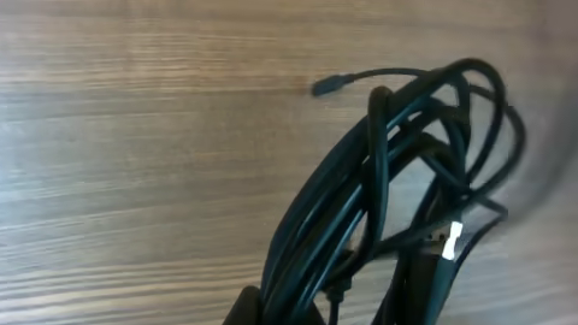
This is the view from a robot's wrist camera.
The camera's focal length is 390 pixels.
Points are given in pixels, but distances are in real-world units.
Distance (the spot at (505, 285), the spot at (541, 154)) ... 129 mm
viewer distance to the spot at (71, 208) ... 253 mm
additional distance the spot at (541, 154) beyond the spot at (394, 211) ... 50 mm
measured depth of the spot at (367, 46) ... 323 mm
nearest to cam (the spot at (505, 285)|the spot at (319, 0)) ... the spot at (319, 0)
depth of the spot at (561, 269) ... 382 mm
